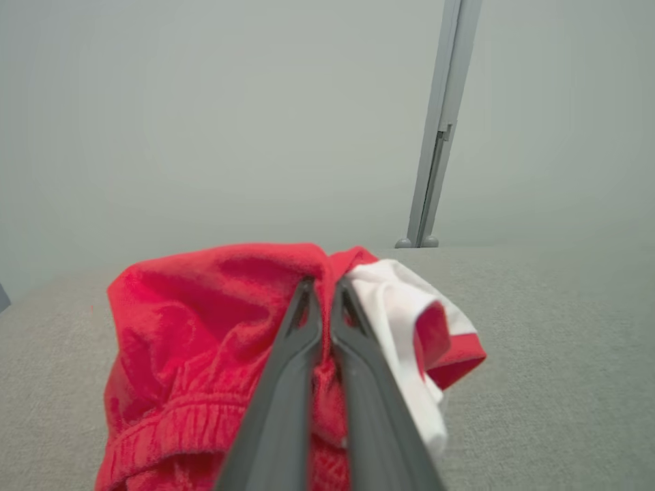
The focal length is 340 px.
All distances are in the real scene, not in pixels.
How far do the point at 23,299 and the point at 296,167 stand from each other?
0.48 metres

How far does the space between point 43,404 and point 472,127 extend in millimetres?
798

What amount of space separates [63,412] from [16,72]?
0.61 m

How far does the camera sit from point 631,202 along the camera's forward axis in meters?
0.85

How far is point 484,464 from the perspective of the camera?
224 mm

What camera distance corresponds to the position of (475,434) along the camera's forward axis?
24.2 centimetres

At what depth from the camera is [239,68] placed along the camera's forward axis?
60.1 cm

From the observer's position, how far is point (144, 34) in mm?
556

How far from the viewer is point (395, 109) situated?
2.212 ft

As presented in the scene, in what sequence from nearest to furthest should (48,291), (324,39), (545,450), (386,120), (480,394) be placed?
(545,450) → (480,394) → (48,291) → (324,39) → (386,120)

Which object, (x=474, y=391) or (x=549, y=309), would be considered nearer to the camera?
(x=474, y=391)

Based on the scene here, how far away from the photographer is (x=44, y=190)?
65.7 centimetres

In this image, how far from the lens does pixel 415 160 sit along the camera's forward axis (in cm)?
73.2

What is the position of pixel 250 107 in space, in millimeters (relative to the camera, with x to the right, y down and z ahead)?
(-145, -261, 636)

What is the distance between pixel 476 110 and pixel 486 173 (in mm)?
149

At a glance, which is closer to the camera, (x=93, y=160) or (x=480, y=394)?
(x=480, y=394)

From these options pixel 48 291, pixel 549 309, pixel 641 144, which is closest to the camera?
pixel 549 309

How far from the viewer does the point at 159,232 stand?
73.3cm

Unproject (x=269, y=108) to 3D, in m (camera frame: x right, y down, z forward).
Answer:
(-0.109, -0.260, 0.642)

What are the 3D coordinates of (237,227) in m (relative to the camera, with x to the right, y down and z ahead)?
(-0.198, -0.039, 0.753)

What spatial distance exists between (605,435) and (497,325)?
0.12 metres

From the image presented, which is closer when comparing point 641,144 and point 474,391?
point 474,391

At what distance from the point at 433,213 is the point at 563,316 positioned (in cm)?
47.8
